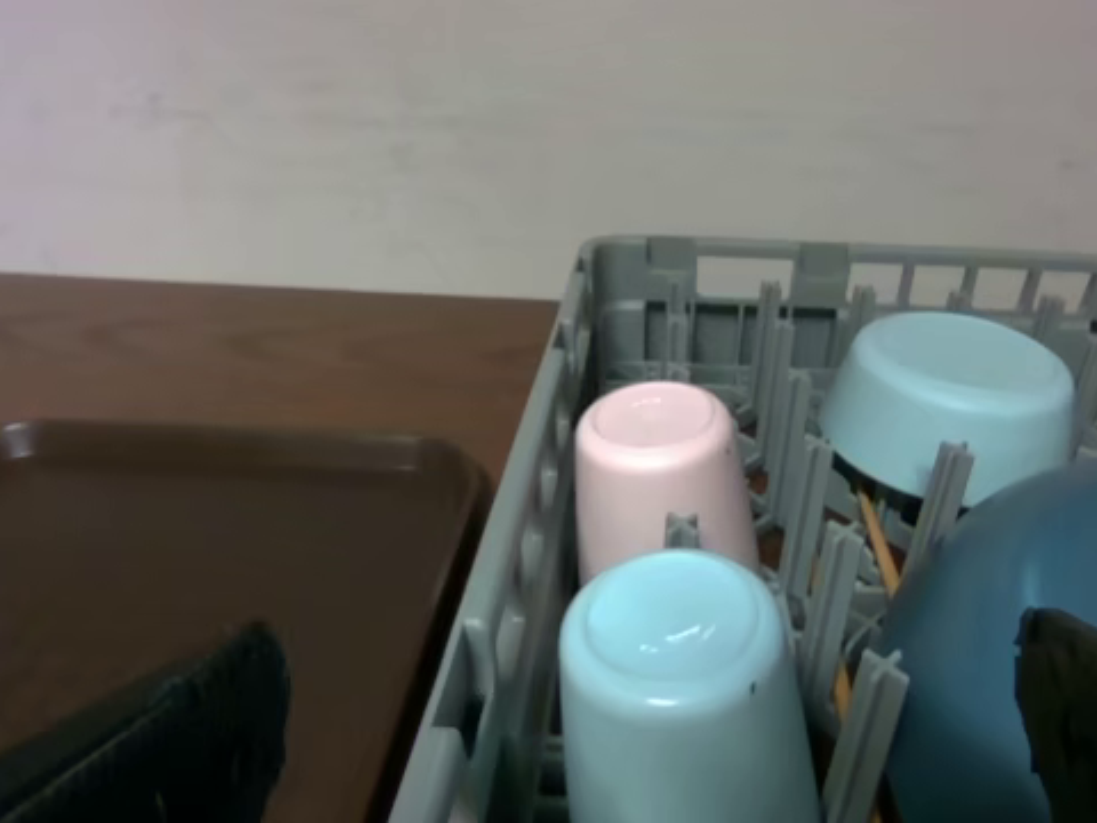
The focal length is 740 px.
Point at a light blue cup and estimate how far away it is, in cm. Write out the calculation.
Pixel: (679, 696)
Edges: (563, 697), (793, 682)
Size in the image = sqrt((793 - 563)^2 + (697 - 682)^2) = 230 px
Real size ≈ 5.6 cm
Depth = focal length * real size / size in the image = 740 * 5.6 / 230 = 18.0 cm
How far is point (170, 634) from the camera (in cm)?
30.7
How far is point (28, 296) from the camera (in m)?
0.603
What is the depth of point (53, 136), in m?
0.591
